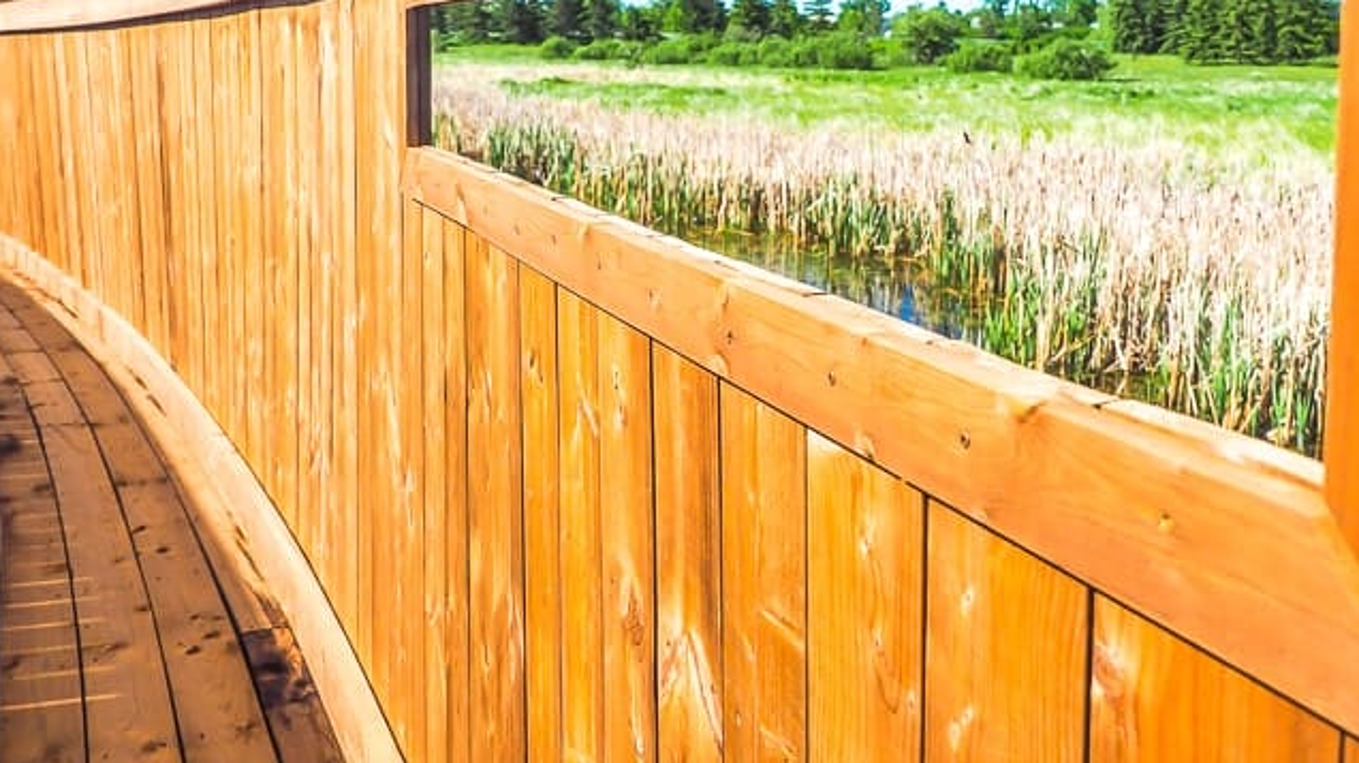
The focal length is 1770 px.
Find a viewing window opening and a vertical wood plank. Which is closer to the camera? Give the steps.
Viewing window opening: at (971, 139), depth ~ 118.8 cm
Vertical wood plank: at (432, 518), depth ~ 219.9 cm
Comparison: 118.8 < 219.9
Answer: viewing window opening
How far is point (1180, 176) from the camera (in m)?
1.01
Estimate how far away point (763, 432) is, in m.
1.26
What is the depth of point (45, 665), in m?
2.84
